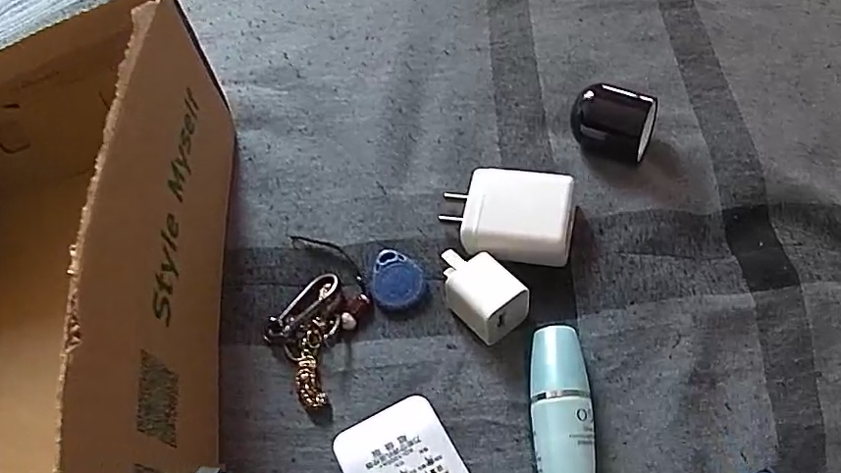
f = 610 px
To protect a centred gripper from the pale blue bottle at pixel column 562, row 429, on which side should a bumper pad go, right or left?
right
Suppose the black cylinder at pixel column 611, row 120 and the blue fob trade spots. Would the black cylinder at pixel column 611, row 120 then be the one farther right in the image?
no
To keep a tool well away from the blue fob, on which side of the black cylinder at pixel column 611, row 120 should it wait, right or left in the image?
right
